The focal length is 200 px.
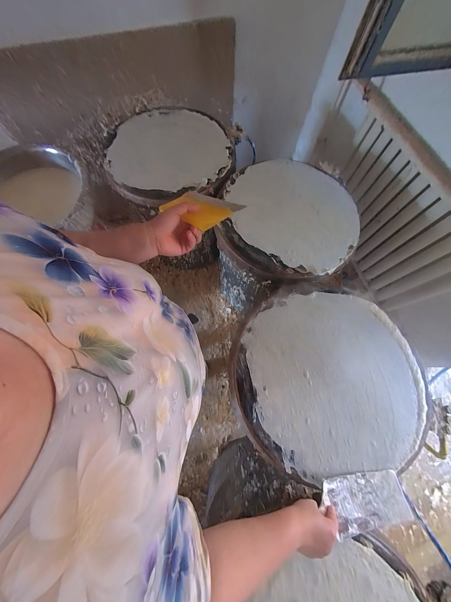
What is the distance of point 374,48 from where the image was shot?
53.2cm

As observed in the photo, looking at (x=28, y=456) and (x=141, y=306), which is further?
(x=141, y=306)

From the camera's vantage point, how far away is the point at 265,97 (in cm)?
128.1

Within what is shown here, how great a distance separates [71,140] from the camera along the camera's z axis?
1.254 m

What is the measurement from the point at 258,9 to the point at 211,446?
2.014 metres

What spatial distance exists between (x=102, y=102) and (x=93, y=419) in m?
1.745

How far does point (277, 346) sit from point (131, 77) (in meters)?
1.697

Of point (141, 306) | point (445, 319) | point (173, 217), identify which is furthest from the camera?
point (445, 319)

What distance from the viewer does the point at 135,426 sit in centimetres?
19.7

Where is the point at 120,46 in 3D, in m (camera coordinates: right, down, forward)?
(-0.532, -1.288, 1.028)

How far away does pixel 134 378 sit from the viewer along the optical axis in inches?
8.53

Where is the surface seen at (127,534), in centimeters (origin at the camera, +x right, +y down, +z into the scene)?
(-7.7, 18.3, 16.0)

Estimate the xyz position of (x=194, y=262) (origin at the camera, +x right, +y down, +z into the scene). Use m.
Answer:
(-0.228, -0.286, 1.523)

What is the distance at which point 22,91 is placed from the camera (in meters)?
1.093

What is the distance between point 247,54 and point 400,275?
1375mm

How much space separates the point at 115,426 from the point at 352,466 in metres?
0.644

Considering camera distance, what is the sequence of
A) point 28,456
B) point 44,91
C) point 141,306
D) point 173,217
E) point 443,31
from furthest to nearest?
point 44,91 → point 443,31 → point 173,217 → point 141,306 → point 28,456

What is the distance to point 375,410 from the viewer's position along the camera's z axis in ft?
1.879

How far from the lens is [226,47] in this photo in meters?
1.024

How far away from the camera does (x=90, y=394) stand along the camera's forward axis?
17.4 centimetres

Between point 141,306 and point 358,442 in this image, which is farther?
point 358,442

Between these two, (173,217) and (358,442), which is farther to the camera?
(358,442)

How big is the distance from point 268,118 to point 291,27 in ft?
2.158
